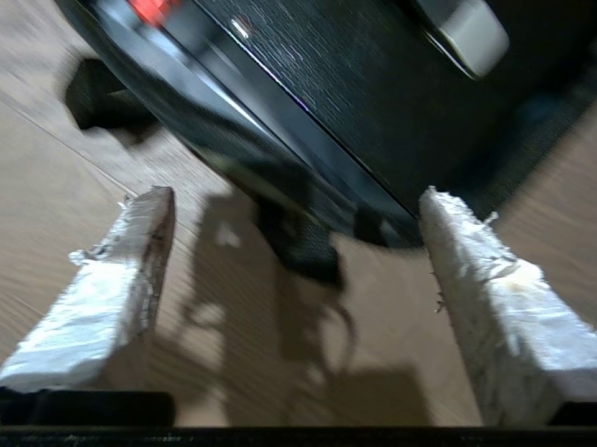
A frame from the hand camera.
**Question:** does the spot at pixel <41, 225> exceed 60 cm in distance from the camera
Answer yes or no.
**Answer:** No

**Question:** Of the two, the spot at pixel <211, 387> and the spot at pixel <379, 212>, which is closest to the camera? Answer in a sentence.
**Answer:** Of the spot at pixel <211, 387> and the spot at pixel <379, 212>, nearest the camera position is the spot at pixel <379, 212>.

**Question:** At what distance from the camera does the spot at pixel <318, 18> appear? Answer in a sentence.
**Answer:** The spot at pixel <318, 18> has a depth from the camera of 19.5 cm.

